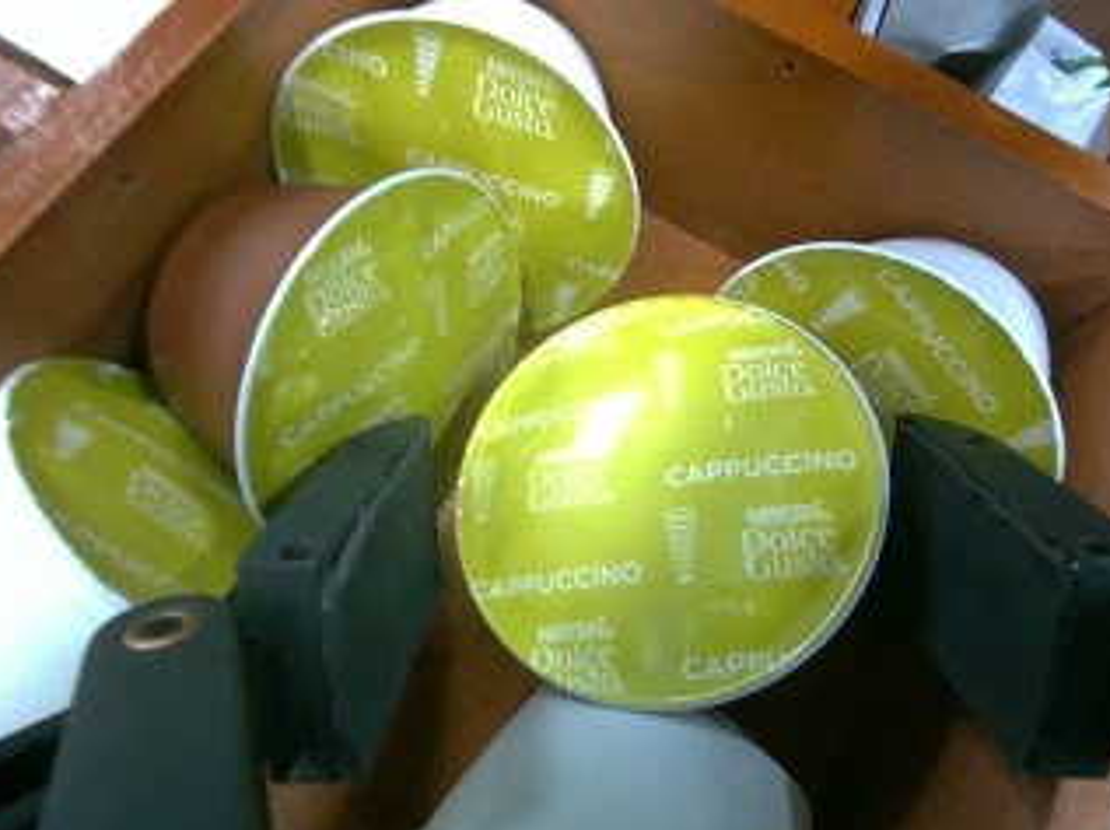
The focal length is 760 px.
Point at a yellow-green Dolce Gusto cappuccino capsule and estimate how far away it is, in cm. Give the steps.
Position in the image: (674, 509)
Endpoints: (460, 504), (884, 504)
Size in the image = 884 − 460 = 424 px
Real size ≈ 4.5 cm
Distance = focal length × real size / size in the image = 760 × 4.5 / 424 = 8.1 cm
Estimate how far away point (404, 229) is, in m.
0.089
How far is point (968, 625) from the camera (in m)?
0.075
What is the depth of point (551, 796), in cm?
7.7
